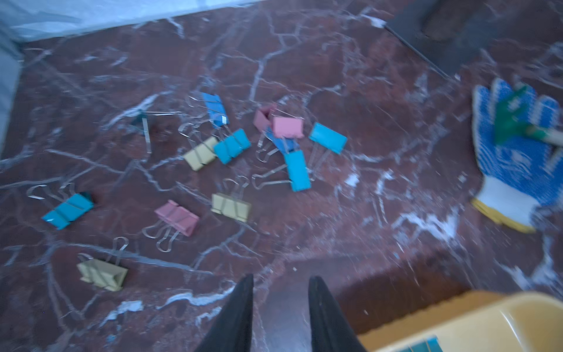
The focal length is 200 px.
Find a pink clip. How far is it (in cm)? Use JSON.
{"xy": [173, 214], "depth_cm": 26.9}
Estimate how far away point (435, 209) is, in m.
0.275
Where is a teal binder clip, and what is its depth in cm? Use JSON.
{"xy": [75, 206], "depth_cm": 27.7}
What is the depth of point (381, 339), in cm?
20.1
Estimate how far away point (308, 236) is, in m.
0.271
